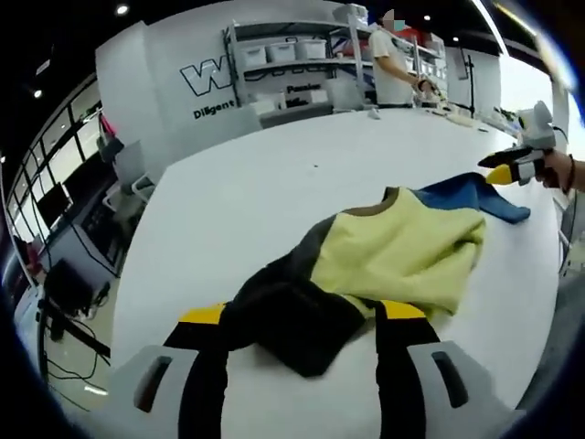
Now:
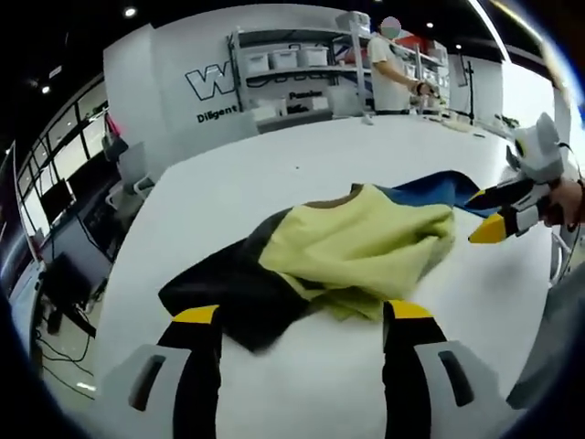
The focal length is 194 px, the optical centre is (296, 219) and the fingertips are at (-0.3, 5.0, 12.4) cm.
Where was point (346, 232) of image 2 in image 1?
[398, 243]
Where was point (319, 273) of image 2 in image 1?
[383, 291]
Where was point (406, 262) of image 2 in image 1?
[455, 274]
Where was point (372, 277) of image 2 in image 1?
[431, 292]
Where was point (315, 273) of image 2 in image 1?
[380, 292]
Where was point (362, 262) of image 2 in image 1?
[419, 276]
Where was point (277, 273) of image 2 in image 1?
[339, 294]
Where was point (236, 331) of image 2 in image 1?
[285, 354]
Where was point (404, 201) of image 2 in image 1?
[436, 205]
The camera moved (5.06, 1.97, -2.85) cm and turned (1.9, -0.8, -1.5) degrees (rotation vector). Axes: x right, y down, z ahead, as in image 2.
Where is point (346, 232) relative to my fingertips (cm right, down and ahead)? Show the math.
In image 1: (398, 243)
Lens distortion: too large to triangulate
Depth by eye ≈ 20.9 cm
Right of the camera ≈ 5.5 cm
Down from the camera ≈ 1.5 cm
From the fingertips = (right, down, depth) - fingertips = (5.5, 1.5, 20.9) - (-0.3, 5.0, 12.4) = (5.8, -3.5, 8.5) cm
Between the fingers? no
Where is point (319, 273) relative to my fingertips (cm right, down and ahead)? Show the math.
In image 1: (383, 291)
Lens distortion: too large to triangulate
Depth by eye ≈ 16.4 cm
Right of the camera = (x - centre x) * depth / focal length = (319 - 296) * 16.4 / 194 = 1.9 cm
Down from the camera = (y - centre y) * depth / focal length = (273 - 219) * 16.4 / 194 = 4.6 cm
From the fingertips = (right, down, depth) - fingertips = (1.9, 4.6, 16.4) - (-0.3, 5.0, 12.4) = (2.2, -0.4, 4.0) cm
Between the fingers? no
